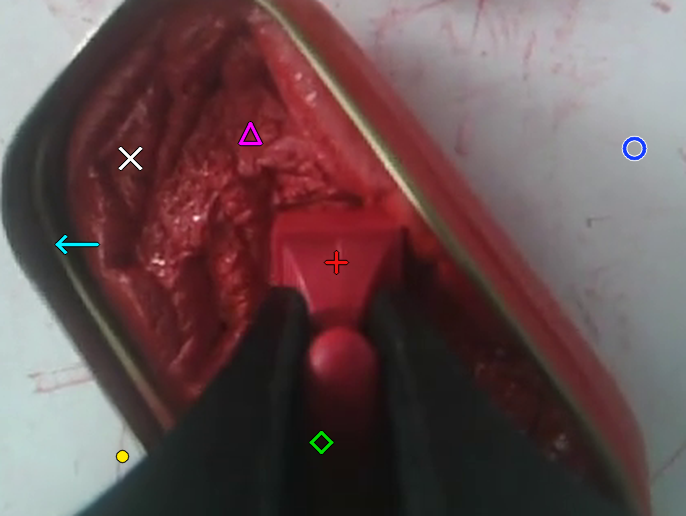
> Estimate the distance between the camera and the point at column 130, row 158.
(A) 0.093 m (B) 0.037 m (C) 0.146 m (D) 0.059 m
C
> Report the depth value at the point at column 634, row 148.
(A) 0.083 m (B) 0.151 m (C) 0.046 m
B
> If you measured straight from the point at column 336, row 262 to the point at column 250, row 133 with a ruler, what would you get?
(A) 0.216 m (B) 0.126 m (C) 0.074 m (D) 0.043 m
D
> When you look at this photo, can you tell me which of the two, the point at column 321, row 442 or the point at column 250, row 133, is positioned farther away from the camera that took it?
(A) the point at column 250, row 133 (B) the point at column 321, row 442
A
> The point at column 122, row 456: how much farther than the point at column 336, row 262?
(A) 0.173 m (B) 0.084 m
B
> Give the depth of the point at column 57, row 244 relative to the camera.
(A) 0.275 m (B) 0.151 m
B
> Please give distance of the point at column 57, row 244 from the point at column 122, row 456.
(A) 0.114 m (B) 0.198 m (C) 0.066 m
C
